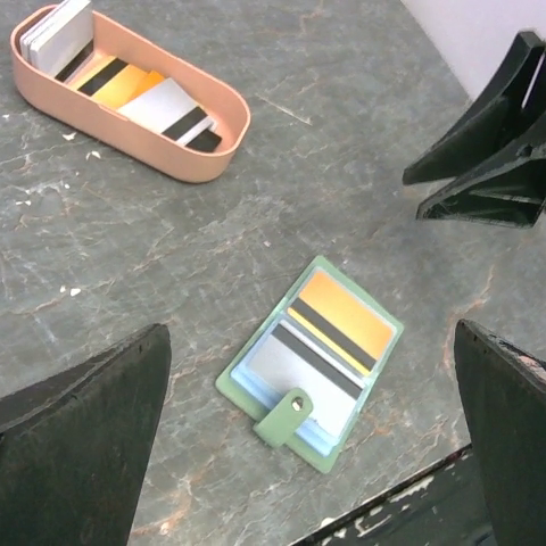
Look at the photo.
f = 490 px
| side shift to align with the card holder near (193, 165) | 9.8 centimeters to the left. |
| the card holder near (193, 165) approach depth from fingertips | 24.8 centimeters. |
